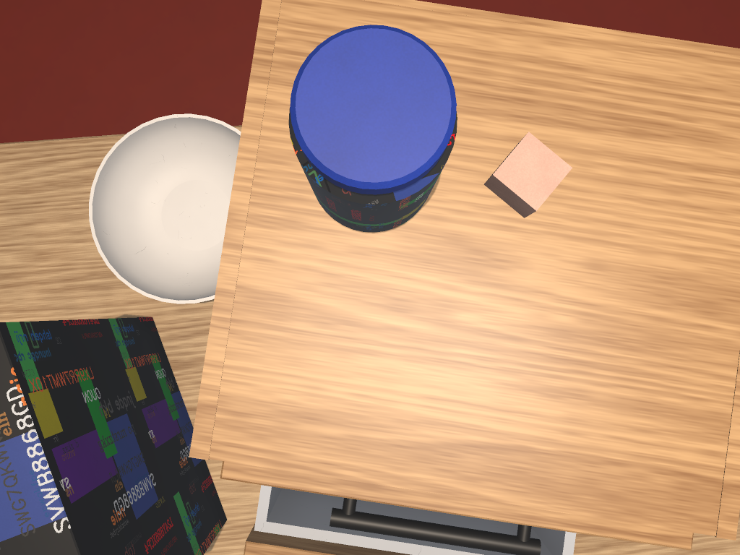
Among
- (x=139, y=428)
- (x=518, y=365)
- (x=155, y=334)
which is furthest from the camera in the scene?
(x=155, y=334)

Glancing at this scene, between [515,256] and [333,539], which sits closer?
[515,256]

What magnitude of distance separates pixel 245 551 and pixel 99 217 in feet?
1.029

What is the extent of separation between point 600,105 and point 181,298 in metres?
0.401

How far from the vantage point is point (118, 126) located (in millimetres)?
1545

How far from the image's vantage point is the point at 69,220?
0.676 m

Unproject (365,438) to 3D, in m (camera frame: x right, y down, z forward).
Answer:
(-0.002, 0.079, 0.358)

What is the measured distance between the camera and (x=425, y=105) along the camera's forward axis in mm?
242

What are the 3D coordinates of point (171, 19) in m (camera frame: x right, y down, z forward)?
(-0.426, -0.553, 1.555)

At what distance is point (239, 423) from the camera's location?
1.175 ft

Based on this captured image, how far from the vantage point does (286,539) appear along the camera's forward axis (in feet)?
1.750

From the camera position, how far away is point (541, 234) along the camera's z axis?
36.2 cm

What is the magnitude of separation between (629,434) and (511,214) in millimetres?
124

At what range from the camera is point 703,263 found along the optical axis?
14.25 inches

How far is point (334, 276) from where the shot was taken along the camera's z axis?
14.23 inches

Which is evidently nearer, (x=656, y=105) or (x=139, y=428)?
(x=656, y=105)

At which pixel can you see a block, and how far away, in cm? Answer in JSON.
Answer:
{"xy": [527, 175], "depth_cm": 33.7}

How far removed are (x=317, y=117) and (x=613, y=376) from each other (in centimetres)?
20.8
